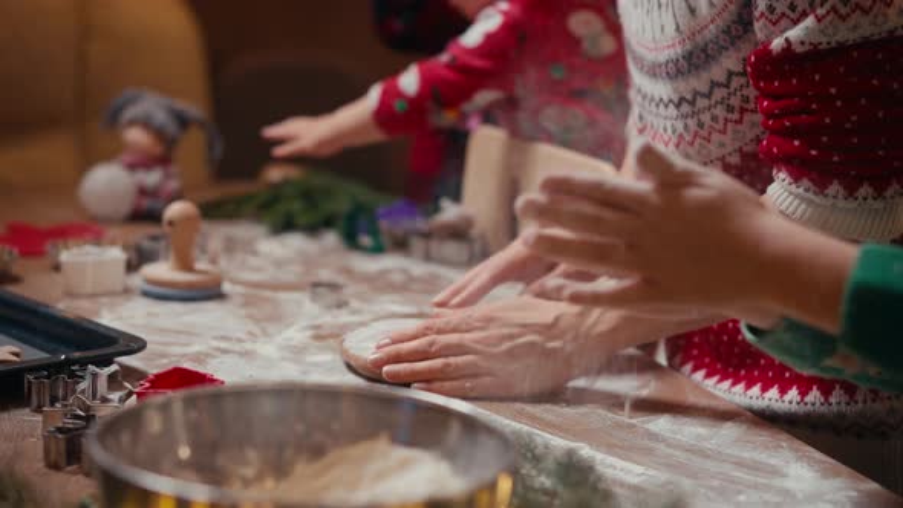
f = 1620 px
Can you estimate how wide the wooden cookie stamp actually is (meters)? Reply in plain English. My estimate is 0.08m.
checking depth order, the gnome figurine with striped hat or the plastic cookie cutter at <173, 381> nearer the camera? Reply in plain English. The nearer one is the plastic cookie cutter.
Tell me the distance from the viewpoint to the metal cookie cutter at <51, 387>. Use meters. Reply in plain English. Approximately 1.23m.
